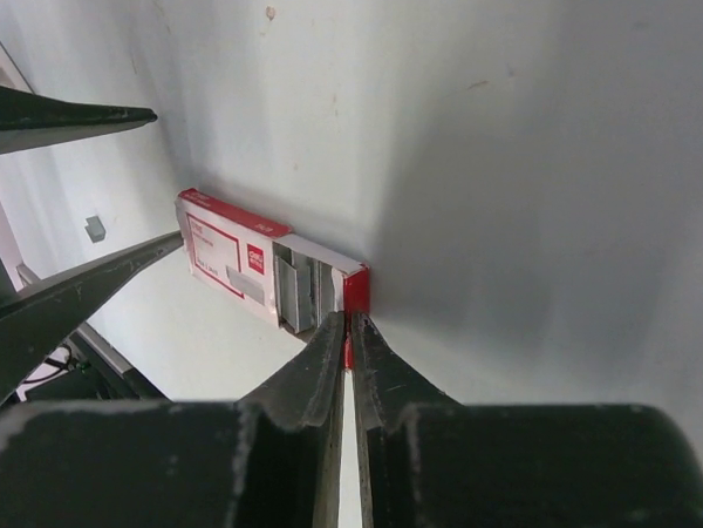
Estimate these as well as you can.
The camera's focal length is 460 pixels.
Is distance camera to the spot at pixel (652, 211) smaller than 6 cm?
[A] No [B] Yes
[A] No
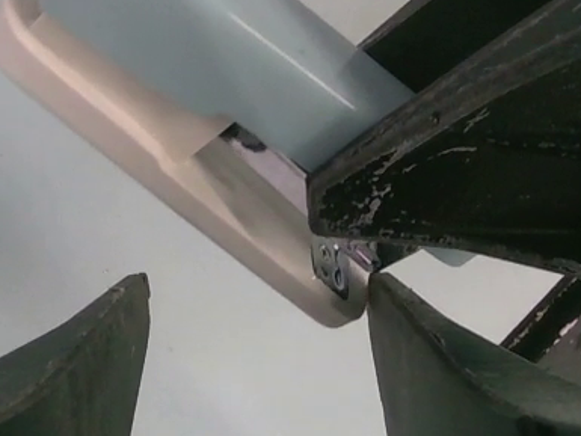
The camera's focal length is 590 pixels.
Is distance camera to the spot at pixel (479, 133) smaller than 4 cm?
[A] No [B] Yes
[A] No
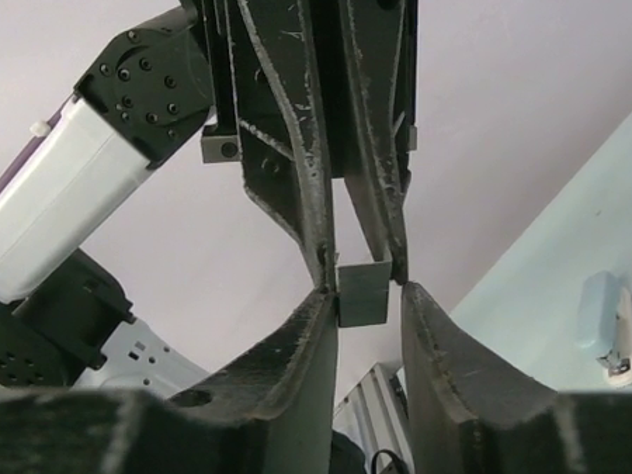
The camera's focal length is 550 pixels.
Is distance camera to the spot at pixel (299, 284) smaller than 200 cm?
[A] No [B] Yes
[B] Yes
